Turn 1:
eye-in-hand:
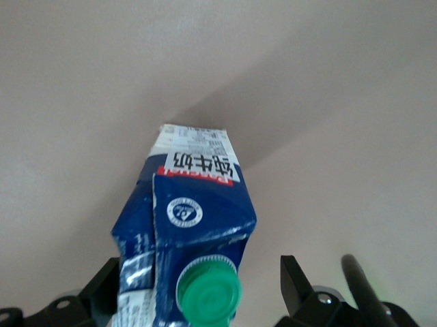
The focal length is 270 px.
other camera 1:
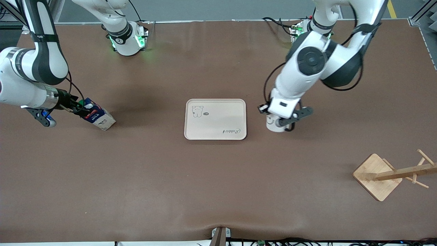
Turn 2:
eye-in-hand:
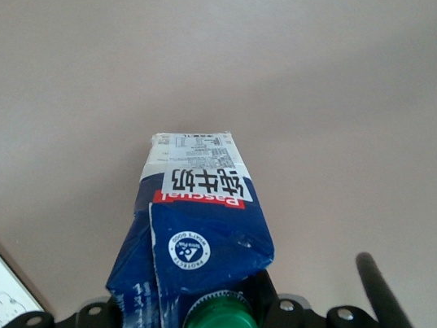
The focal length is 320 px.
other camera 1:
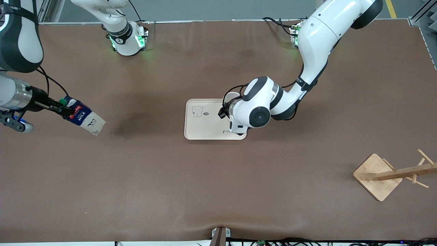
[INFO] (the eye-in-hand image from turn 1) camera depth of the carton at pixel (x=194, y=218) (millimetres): 134
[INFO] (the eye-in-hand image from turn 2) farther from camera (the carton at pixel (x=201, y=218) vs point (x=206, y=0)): point (x=206, y=0)
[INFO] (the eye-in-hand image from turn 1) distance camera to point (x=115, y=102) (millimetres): 280
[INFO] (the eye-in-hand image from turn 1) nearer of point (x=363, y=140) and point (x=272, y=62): point (x=272, y=62)
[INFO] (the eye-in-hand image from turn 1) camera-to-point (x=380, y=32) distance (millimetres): 279
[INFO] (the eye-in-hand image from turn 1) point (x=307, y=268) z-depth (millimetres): 396
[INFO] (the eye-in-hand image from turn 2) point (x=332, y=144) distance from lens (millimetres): 462
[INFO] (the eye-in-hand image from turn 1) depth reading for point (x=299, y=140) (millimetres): 317
